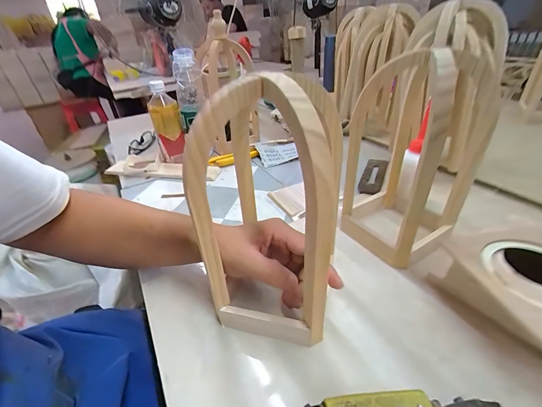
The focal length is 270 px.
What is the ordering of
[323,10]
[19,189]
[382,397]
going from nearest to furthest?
[382,397]
[19,189]
[323,10]

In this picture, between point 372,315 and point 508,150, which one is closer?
point 372,315

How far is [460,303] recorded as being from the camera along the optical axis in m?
0.309

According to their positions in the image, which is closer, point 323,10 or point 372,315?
point 372,315

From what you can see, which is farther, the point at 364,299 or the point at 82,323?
the point at 82,323

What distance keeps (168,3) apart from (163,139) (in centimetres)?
81.7

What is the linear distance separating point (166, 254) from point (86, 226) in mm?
110

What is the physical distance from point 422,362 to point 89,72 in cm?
288.9

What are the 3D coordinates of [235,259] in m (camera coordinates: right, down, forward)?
(-0.035, 0.055, 0.265)

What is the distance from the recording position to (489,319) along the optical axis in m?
0.290

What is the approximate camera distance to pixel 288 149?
707 mm

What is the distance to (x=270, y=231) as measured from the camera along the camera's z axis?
28.8 centimetres

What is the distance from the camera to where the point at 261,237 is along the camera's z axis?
11.16 inches

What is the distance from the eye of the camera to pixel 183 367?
10.75 inches

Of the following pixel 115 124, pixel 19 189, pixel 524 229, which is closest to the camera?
pixel 19 189

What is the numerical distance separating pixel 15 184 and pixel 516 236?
0.531 m

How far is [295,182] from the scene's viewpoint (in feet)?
1.814

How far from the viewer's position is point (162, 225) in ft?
1.062

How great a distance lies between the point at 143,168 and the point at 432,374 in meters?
0.636

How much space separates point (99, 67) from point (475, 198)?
2810 mm

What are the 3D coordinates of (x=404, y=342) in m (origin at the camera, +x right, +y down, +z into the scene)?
(0.137, 0.143, 0.276)

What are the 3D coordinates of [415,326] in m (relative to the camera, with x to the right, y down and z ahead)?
(0.155, 0.132, 0.288)

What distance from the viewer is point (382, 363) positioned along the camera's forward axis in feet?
0.857
